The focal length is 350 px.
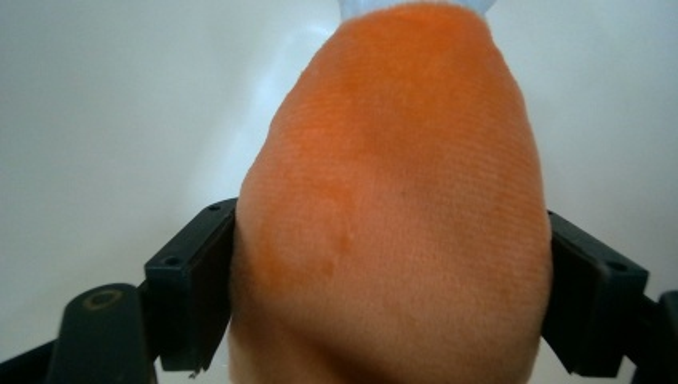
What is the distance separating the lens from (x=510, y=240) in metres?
0.067

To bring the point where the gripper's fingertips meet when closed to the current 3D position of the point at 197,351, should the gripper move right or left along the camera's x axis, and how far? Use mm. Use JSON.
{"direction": "left", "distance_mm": 37}

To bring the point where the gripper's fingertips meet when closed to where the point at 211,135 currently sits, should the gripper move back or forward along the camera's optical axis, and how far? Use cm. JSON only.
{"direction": "forward", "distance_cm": 11.9}

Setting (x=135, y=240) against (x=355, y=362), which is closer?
(x=355, y=362)

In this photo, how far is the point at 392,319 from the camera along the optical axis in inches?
2.54

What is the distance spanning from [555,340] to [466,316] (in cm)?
2.7

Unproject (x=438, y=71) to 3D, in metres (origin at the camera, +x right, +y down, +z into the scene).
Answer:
(0.021, -0.025, 0.072)

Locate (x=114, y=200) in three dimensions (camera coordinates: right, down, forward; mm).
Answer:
(-151, 6, 234)

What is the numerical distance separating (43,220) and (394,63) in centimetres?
27.0

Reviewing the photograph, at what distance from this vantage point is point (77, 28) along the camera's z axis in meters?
0.246

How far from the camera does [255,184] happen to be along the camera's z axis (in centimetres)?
7.9

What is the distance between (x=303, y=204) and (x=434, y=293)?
31 mm

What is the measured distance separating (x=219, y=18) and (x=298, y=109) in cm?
20.6

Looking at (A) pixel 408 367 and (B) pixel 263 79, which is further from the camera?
(B) pixel 263 79

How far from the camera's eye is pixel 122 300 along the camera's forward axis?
0.064 metres

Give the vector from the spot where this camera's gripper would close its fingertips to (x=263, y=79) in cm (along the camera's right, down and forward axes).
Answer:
(-6.1, -8.4, 12.7)

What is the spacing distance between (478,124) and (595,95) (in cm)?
23.9

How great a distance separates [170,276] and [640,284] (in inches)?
3.44

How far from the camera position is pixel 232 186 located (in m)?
0.233

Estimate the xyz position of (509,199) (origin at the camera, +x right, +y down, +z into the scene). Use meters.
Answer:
(0.033, 0.001, 0.067)

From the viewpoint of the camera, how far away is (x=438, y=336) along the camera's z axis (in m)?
0.064

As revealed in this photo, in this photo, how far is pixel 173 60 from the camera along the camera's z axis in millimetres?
240

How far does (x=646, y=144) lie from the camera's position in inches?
9.49

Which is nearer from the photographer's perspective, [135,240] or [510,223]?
[510,223]

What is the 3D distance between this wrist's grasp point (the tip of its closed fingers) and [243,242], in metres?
0.045
